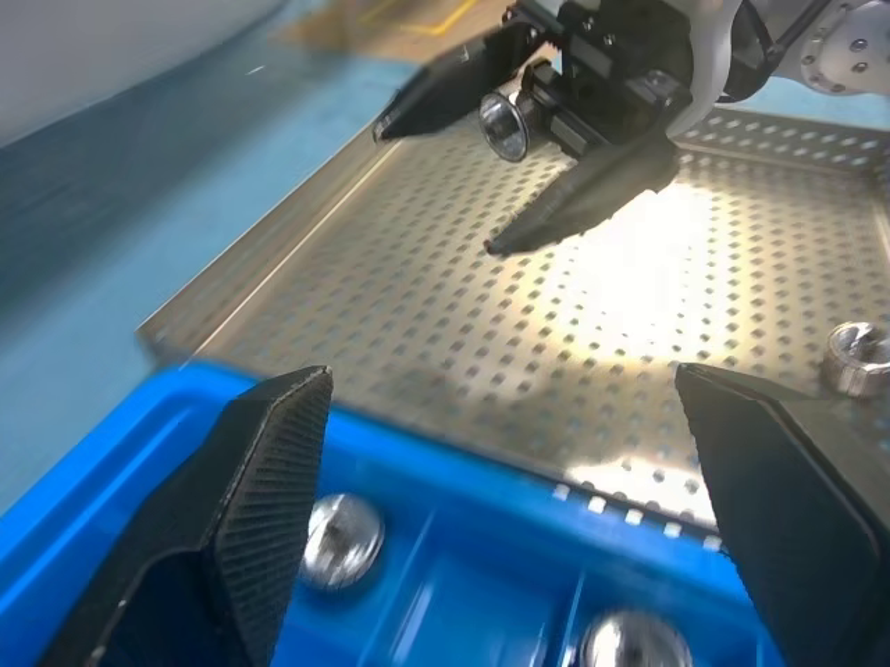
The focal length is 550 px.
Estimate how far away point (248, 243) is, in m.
0.340
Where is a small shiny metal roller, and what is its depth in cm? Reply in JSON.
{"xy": [344, 542], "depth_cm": 20.4}
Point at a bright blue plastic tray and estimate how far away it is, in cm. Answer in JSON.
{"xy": [495, 573], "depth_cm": 20.6}
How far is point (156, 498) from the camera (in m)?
0.065
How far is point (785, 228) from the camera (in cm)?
39.0
